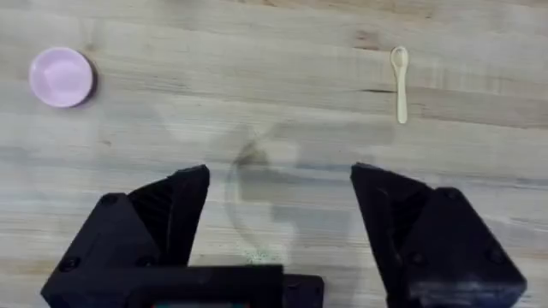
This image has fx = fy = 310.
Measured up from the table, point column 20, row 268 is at 0 centimetres.
